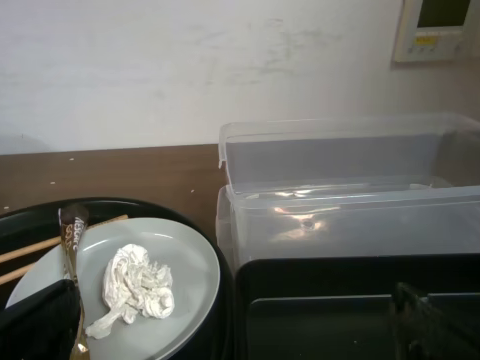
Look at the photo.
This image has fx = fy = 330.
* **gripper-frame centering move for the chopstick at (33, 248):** 22.6 centimetres left / 15.1 centimetres down
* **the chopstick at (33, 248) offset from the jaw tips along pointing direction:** 22.4 centimetres
